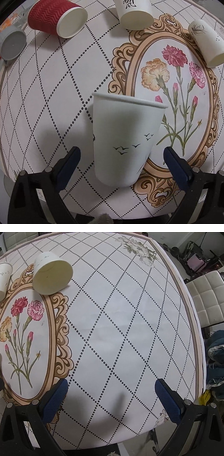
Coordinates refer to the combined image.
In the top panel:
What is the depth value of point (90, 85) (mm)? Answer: 142 millimeters
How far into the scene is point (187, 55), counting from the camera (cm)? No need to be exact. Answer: 13 centimeters
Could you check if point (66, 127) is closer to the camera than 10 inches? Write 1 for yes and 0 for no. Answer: 1
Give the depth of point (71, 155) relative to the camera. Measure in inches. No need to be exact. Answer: 4 inches
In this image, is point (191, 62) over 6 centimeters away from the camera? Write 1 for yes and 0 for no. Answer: 1
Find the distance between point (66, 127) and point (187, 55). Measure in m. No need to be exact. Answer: 0.24 meters
